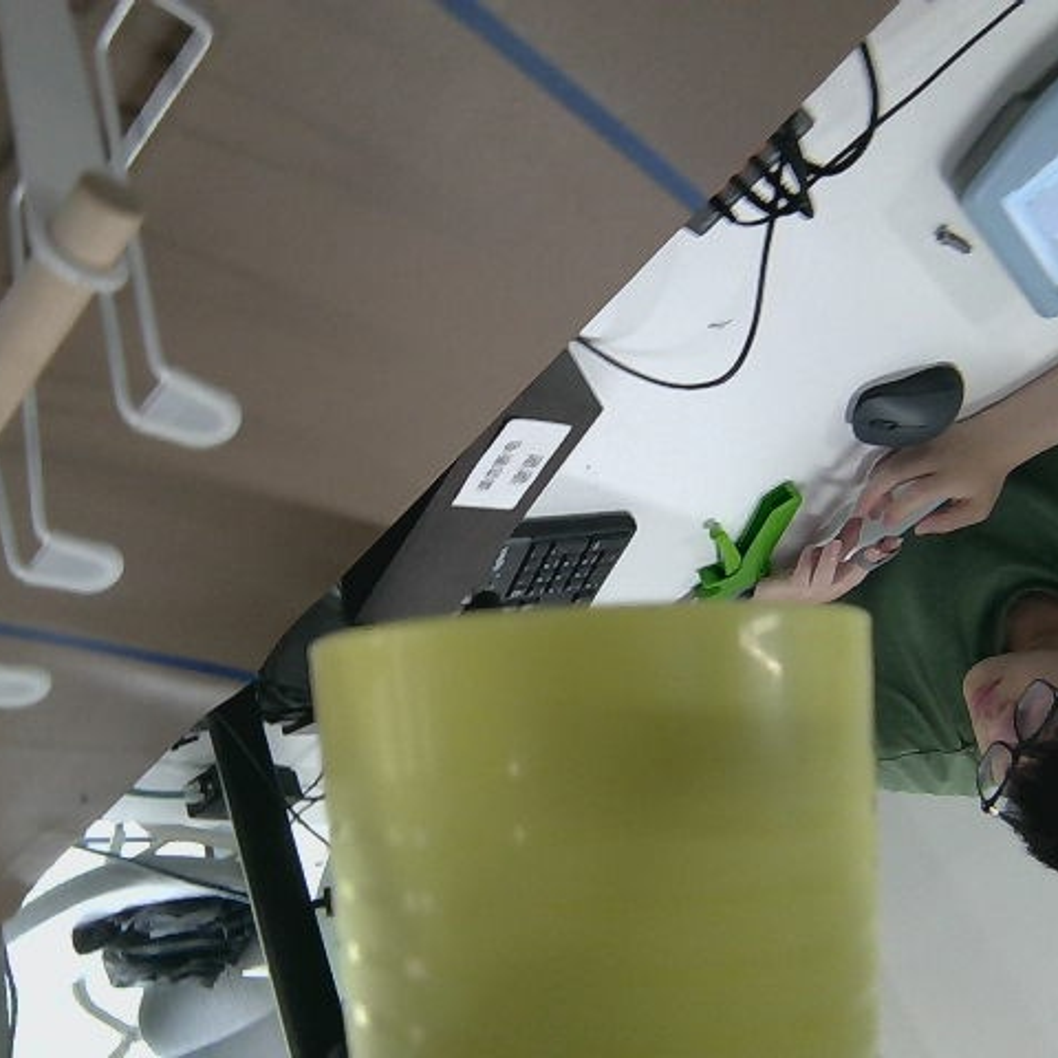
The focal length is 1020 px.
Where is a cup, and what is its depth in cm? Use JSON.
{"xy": [605, 814], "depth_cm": 11.0}
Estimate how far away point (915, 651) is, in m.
1.087
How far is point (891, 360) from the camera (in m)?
0.835
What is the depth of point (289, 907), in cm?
71.5
